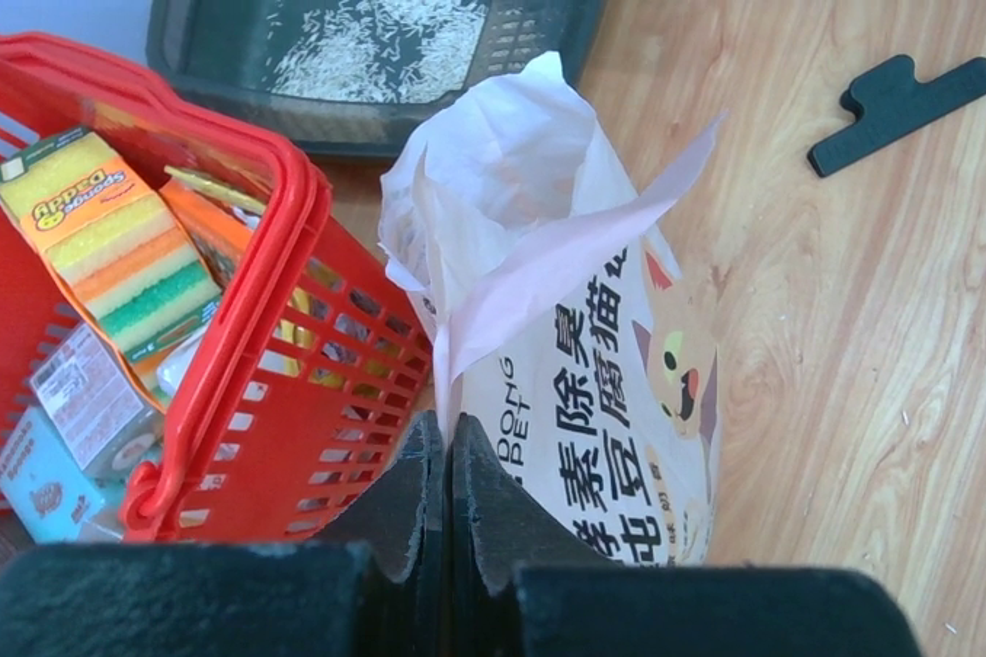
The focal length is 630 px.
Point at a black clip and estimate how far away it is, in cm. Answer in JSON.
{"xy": [895, 102], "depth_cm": 36.7}
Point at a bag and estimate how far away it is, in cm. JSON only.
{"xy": [599, 439], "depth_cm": 22.4}
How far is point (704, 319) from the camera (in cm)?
40.0
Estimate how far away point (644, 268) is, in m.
0.283
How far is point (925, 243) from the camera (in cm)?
36.1
